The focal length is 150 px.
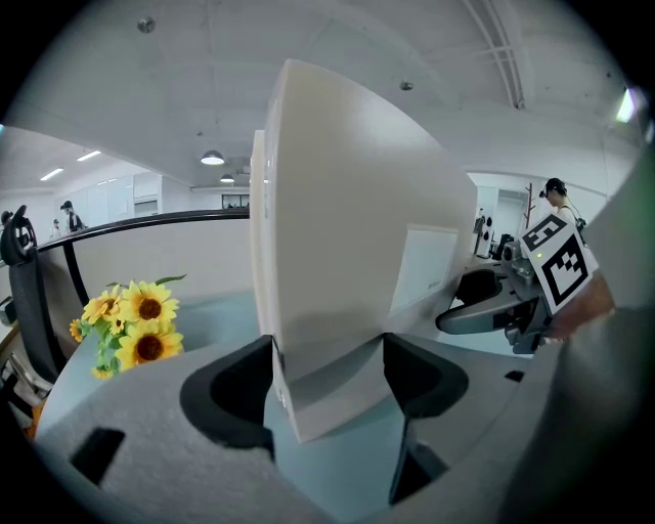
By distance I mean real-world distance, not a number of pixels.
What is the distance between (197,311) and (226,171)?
22.064 feet

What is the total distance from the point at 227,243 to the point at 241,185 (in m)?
6.581

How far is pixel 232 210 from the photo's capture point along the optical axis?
1.391ft

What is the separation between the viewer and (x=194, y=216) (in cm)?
35.6

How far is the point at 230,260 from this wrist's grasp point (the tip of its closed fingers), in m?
0.433

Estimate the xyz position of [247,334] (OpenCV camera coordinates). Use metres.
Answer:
(-0.175, 0.169, 0.302)

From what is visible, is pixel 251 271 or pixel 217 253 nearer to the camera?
pixel 217 253

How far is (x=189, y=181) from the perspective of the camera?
4.296m

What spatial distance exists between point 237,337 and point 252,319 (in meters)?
0.064

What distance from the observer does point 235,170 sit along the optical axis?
499.0cm

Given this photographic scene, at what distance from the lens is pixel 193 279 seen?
0.378 m

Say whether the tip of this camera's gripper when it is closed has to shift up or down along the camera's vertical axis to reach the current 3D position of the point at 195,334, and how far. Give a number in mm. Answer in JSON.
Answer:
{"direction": "down", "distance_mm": 120}

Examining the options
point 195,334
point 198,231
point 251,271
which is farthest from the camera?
point 251,271

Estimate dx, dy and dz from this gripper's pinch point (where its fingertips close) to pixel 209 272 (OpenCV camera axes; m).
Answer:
(-0.357, -0.012, 0.288)

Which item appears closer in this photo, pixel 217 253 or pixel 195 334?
pixel 195 334

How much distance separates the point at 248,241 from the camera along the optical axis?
43.7cm

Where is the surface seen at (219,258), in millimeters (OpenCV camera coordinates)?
(-315, -1, 406)

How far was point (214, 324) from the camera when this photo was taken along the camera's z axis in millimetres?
309

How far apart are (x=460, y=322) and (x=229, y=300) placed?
515mm

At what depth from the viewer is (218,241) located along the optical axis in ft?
1.292

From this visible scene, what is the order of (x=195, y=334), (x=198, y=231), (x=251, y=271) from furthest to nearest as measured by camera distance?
1. (x=251, y=271)
2. (x=198, y=231)
3. (x=195, y=334)

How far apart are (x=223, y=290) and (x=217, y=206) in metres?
6.578

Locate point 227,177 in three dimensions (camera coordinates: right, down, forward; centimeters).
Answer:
(-371.6, -309.8, 487.5)

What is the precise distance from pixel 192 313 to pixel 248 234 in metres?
0.275

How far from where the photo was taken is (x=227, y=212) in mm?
408
